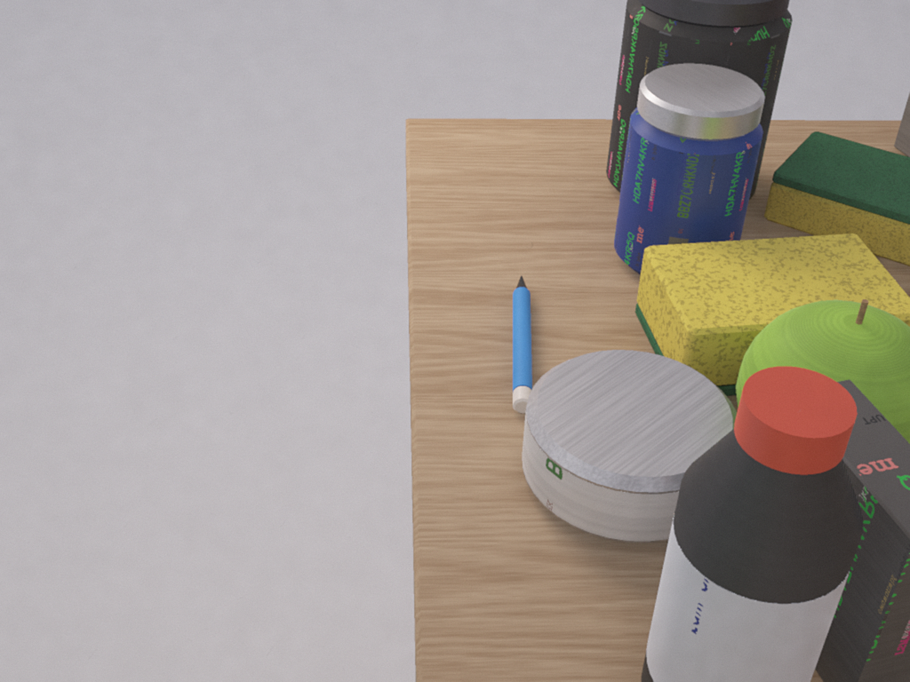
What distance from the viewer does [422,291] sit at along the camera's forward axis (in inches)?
22.08

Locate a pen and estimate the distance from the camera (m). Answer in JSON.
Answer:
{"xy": [522, 347], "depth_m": 0.511}

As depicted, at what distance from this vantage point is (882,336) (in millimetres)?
419

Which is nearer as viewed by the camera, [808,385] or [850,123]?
[808,385]

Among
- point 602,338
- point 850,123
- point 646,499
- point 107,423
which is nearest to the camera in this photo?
point 646,499

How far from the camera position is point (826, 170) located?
613 mm

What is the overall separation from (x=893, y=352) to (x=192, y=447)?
4.611 feet

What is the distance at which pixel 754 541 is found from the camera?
0.301 metres

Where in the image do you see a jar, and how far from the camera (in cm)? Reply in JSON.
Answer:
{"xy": [688, 159], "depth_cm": 52.2}

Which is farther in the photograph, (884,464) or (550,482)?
(550,482)

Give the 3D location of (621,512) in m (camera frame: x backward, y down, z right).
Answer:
(-0.413, 0.064, 0.062)

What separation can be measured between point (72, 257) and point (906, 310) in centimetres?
186.5

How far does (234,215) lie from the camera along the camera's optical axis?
2.243 meters

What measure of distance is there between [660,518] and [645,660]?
62mm

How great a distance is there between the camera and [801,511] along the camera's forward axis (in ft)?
0.974

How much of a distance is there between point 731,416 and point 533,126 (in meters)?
0.332

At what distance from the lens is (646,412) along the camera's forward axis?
1.430 feet

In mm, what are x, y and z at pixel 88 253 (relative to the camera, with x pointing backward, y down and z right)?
(-2116, -168, -702)

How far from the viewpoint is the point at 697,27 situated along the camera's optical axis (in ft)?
1.838
